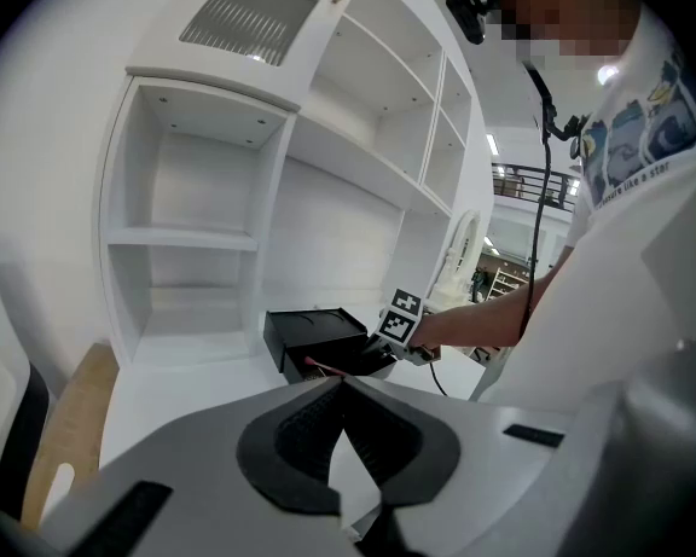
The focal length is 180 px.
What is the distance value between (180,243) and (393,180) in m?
0.533

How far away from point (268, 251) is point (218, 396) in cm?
42.4

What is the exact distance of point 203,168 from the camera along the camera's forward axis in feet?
1.137

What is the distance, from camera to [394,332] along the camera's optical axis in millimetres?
317

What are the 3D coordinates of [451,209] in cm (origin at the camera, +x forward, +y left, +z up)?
(67.8, -42.5, 28.8)

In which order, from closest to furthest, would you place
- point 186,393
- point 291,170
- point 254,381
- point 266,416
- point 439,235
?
point 266,416 < point 186,393 < point 254,381 < point 291,170 < point 439,235

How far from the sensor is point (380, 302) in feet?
3.137

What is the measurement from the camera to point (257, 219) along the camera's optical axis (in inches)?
12.63

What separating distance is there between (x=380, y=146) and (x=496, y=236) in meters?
4.906

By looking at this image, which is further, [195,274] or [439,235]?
[439,235]

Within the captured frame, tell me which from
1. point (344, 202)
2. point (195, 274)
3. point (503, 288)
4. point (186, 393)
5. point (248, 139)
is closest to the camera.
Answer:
point (186, 393)

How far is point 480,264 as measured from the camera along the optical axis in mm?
4378

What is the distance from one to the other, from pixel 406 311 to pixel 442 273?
49.35 inches

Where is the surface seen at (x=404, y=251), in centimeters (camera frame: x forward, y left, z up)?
(86.6, -27.3, 13.1)

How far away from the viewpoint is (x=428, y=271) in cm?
77.5

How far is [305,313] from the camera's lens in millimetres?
499

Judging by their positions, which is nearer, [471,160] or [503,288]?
[471,160]

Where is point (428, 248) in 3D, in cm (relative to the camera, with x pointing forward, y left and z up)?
(77.5, -35.8, 13.7)

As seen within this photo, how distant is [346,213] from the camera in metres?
0.669

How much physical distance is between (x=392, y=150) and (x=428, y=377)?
2.439 feet

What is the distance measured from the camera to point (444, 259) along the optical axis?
1.337 metres

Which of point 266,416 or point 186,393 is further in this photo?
point 186,393

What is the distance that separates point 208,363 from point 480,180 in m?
2.170
